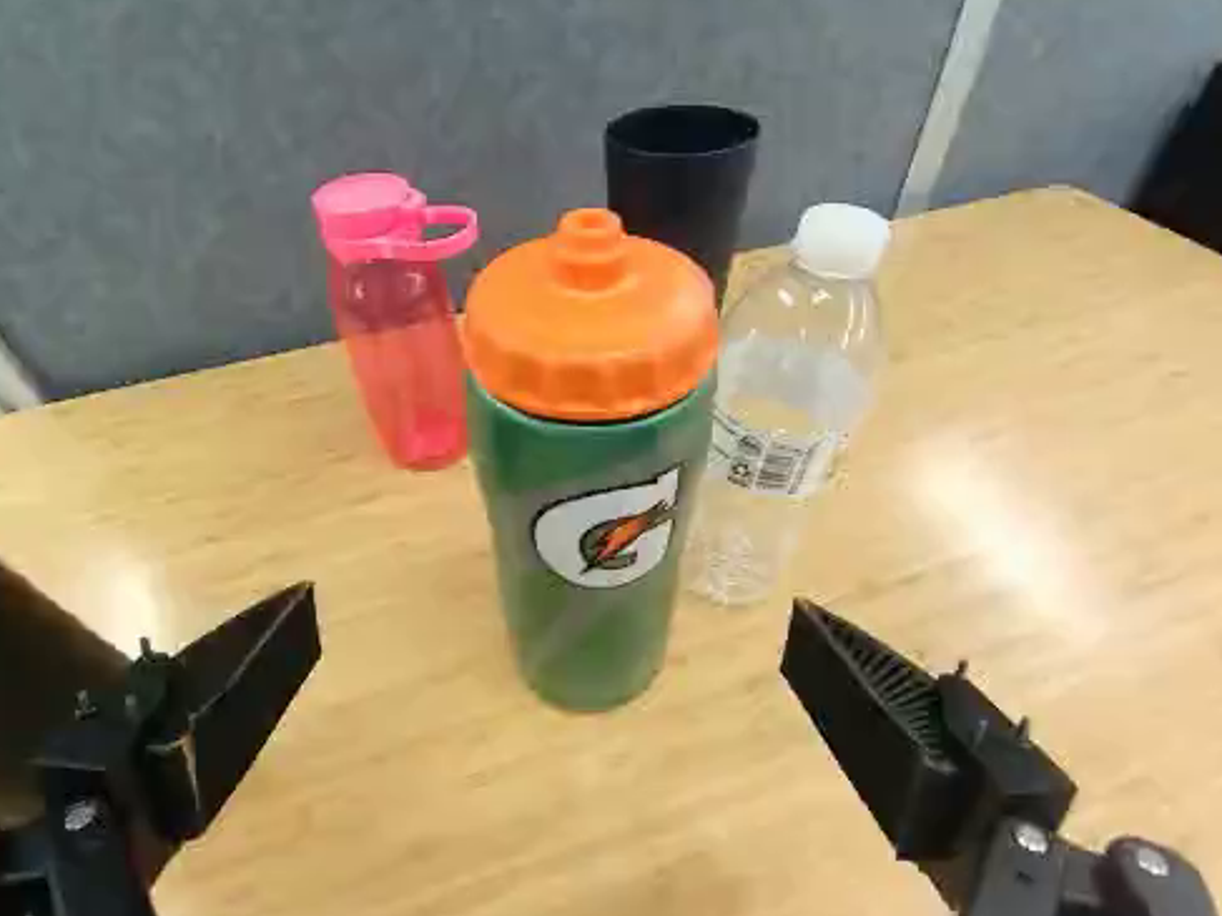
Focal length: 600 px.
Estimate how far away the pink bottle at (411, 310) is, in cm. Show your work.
Real size ≈ 16.9 cm
Endpoints: (387, 173), (440, 467)
Size in the image = √((440 − 387)² + (467 − 173)²) = 299 px
Depth = focal length × real size / size in the image = 600 × 16.9 / 299 = 33.9 cm
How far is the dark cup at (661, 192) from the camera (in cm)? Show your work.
Real size ≈ 8.0 cm
Endpoints: (607, 180), (744, 211)
Size in the image = √((744 − 607)² + (211 − 180)²) = 140 px
Depth = focal length × real size / size in the image = 600 × 8.0 / 140 = 34.3 cm
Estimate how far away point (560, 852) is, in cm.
23.6
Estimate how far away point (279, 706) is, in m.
0.16
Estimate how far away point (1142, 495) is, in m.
0.34
